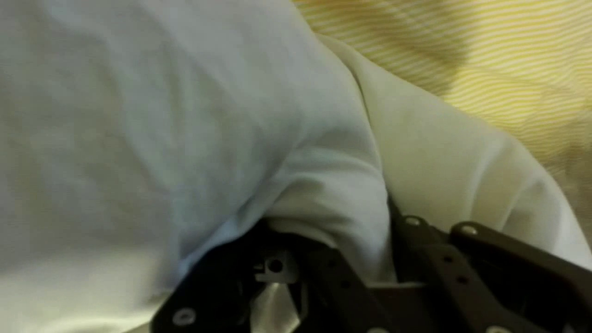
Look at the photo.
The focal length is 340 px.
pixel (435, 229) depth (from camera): 5.0 inches
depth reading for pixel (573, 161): 21.6 inches
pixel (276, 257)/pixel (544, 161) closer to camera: pixel (276, 257)
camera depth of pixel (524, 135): 19.7 inches
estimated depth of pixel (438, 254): 4.0 inches
